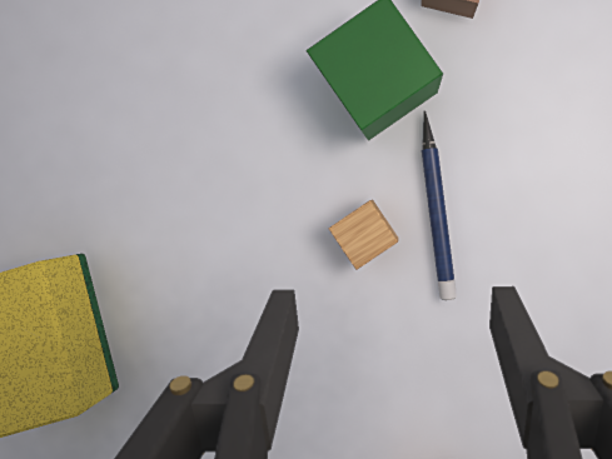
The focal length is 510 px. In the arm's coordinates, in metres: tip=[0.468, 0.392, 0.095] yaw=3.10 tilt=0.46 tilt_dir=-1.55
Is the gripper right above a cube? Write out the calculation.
Cube: at (364, 234)
Spot straight below the gripper: (399, 253)
Gap right in the picture ~ -0.019 m
Gap up in the picture ~ 0.014 m
Picture right, in the arm's axes = (cos(yaw), sin(yaw)) = (cos(3.10), sin(3.10)) = (-0.999, 0.042)
Picture up, in the arm's axes = (-sin(yaw), cos(yaw)) = (-0.042, -0.999)
Move = gap right * picture right + gap up * picture up = -0.019 * (-0.999, 0.042) + 0.014 * (-0.042, -0.999) = (0.018, -0.015) m
New position = tip + move = (0.468, 0.392) + (0.018, -0.015) = (0.486, 0.377) m
Distance to move = sqrt(0.018**2 + (-0.015)**2) = 0.023 m
Lined up (within 0.02 m)? 0.023 >= 0.02, so no
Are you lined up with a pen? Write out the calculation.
Pen: at (437, 214)
Spot straight below the gripper: (399, 253)
Gap right in the picture ~ 0.022 m
Gap up in the picture ~ 0.024 m
Picture right, in the arm's axes = (cos(yaw), sin(yaw)) = (cos(3.10), sin(3.10)) = (-0.999, 0.042)
Picture up, in the arm's axes = (-sin(yaw), cos(yaw)) = (-0.042, -0.999)
Move = gap right * picture right + gap up * picture up = 0.022 * (-0.999, 0.042) + 0.024 * (-0.042, -0.999) = (-0.023, -0.023) m
New position = tip + move = (0.468, 0.392) + (-0.023, -0.023) = (0.445, 0.369) m
Distance to move = sqrt((-0.023)**2 + (-0.023)**2) = 0.033 m
Lined up (within 0.02 m)? 0.033 >= 0.02, so no
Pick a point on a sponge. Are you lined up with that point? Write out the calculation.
Sponge: at (40, 347)
Spot straight below the gripper: (399, 253)
Gap right in the picture ~ -0.196 m
Gap up in the picture ~ -0.044 m
Picture right, in the arm's axes = (cos(yaw), sin(yaw)) = (cos(3.10), sin(3.10)) = (-0.999, 0.042)
Picture up, in the arm's axes = (-sin(yaw), cos(yaw)) = (-0.042, -0.999)
Move = gap right * picture right + gap up * picture up = -0.196 * (-0.999, 0.042) + (-0.044) * (-0.042, -0.999) = (0.198, 0.036) m
New position = tip + move = (0.468, 0.392) + (0.198, 0.036) = (0.666, 0.428) m
Distance to move = sqrt(0.198**2 + 0.036**2) = 0.201 m
Lined up (within 0.02 m)? 0.201 >= 0.02, so no
